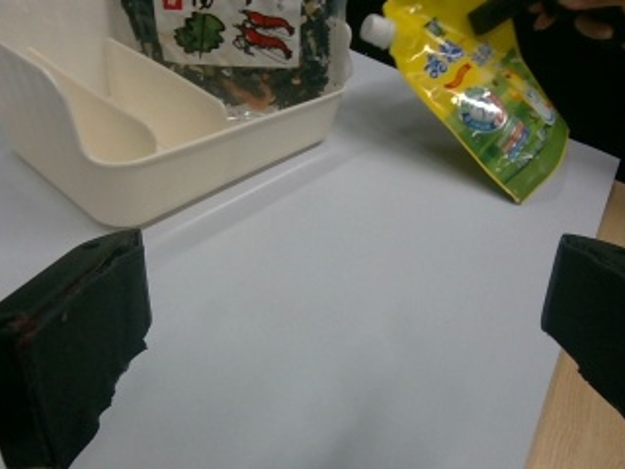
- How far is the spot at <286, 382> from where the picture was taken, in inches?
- About 7.6 inches from the camera.
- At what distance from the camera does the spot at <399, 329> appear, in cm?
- Approximately 22.8 centimeters.
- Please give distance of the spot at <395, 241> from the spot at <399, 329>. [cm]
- Roughly 7.4 centimeters in a straight line.
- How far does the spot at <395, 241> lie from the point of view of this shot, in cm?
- Close to 28.5 centimeters.
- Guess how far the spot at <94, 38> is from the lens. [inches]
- It's about 11.6 inches away.
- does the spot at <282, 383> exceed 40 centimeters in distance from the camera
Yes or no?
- No
